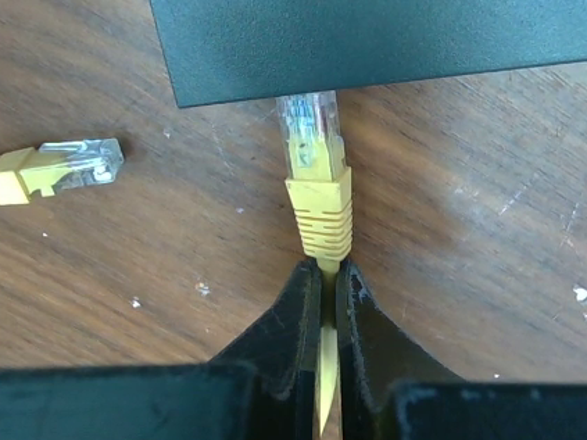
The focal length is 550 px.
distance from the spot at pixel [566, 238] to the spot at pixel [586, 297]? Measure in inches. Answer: As the crow flies, the spot at pixel [566, 238] to the spot at pixel [586, 297] is 0.8 inches.
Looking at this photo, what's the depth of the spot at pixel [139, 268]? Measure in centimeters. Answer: The estimated depth of the spot at pixel [139, 268] from the camera is 16.1 centimeters.
